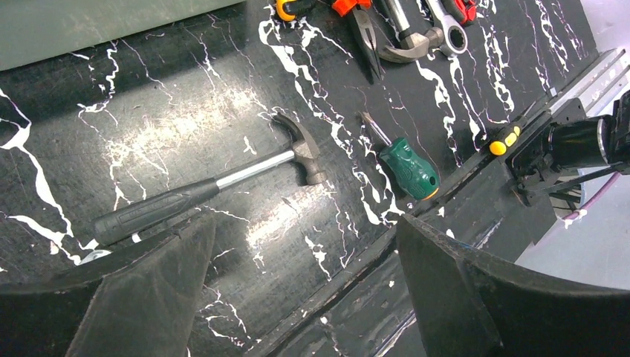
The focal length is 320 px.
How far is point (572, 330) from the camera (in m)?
0.05
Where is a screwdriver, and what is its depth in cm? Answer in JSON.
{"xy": [414, 172], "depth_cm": 28.9}
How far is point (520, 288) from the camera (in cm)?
6.5
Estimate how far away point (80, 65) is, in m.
0.21
